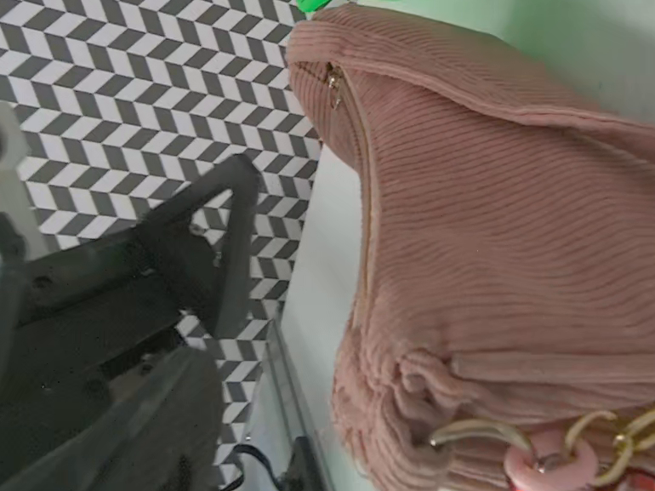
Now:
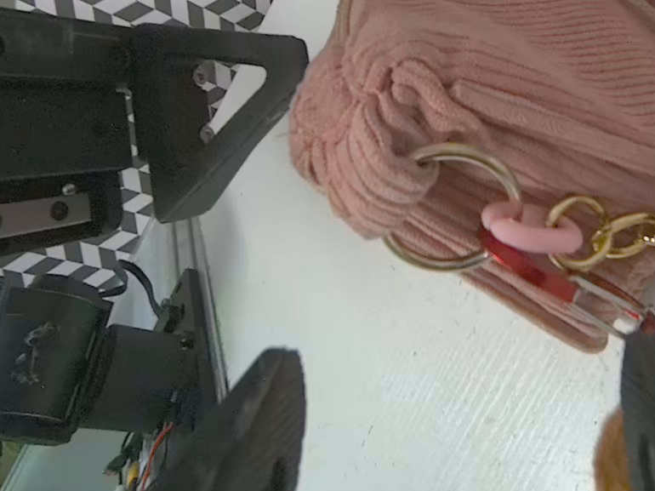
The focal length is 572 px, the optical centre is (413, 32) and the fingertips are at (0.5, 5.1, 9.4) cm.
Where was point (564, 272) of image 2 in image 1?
out of view
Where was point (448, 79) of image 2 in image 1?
[447, 356]
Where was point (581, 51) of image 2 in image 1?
[572, 247]
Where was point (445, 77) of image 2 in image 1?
[444, 355]
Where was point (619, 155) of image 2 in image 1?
[614, 375]
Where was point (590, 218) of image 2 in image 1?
[605, 433]
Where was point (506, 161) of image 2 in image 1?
[512, 416]
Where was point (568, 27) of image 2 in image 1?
[558, 219]
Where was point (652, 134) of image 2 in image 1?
[642, 336]
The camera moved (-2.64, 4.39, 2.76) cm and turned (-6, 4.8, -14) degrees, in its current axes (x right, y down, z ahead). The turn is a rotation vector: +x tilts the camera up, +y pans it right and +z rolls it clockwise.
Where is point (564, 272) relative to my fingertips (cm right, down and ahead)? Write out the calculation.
Same point in image 1: out of view, so can't triangulate
Depth ≈ 13.9 cm
Right of the camera ≈ 3.6 cm
Down from the camera ≈ 5.4 cm
From the fingertips = (right, down, depth) - fingertips = (3.6, 5.4, 13.9) - (0.5, 5.1, 9.4) = (3.1, 0.3, 4.5) cm
Is that point where the fingertips would close? no
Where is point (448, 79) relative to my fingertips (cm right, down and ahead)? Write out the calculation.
Same point in image 1: (447, 356)
Lens distortion: small, but non-square pixels can throw off triangulation
Depth ≈ 13.3 cm
Right of the camera = (x - centre x) · depth / focal length = (448 - 413) · 13.3 / 572 = 0.8 cm
Down from the camera = (y - centre y) · depth / focal length = (79 - 32) · 13.3 / 572 = 1.1 cm
From the fingertips = (right, down, depth) - fingertips = (0.8, 1.1, 13.3) - (0.5, 5.1, 9.4) = (0.3, -4.0, 3.9) cm
Is that point where the fingertips would close? no
